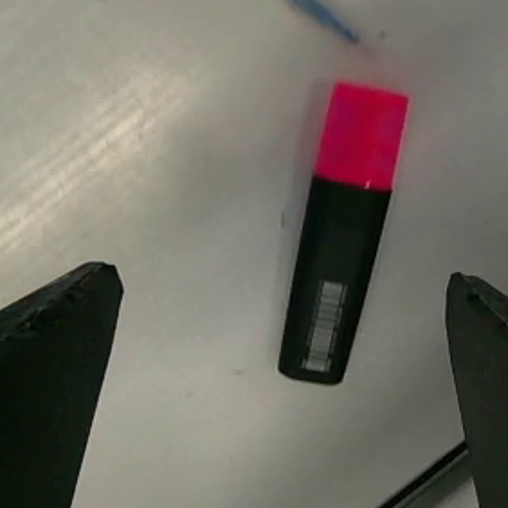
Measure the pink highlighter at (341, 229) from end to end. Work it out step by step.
Physical size ≈ 10.3 cm
Opposite edges: (308, 381), (373, 89)
Size in pixels = √((373 − 308)² + (381 − 89)²) = 299 px
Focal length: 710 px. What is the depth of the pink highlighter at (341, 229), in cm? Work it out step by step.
Depth = focal length × physical size ÷ size in pixels = 710 × 10.3 ÷ 299 = 24.5 cm
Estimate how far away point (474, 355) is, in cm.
12.3
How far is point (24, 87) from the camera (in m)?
0.238
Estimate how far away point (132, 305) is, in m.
0.252
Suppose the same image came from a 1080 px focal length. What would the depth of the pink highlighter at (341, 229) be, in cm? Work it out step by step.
Depth = focal length × physical size ÷ size in pixels = 1080 × 10.3 ÷ 299 = 37.2 cm
